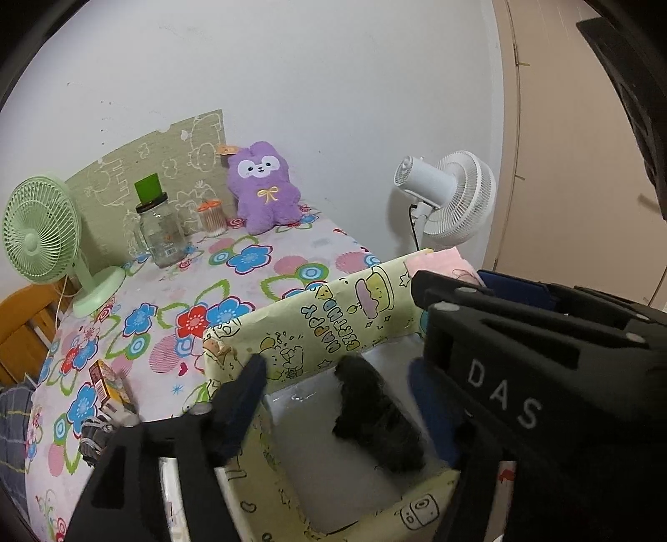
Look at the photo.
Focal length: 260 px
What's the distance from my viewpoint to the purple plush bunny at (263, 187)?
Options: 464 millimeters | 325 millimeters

464 millimeters

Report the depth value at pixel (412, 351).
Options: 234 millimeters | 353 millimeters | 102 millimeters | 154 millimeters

234 millimeters

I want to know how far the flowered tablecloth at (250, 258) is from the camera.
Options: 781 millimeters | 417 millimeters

417 millimeters

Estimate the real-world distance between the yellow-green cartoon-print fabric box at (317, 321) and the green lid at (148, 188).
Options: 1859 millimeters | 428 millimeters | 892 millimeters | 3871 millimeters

428 millimeters

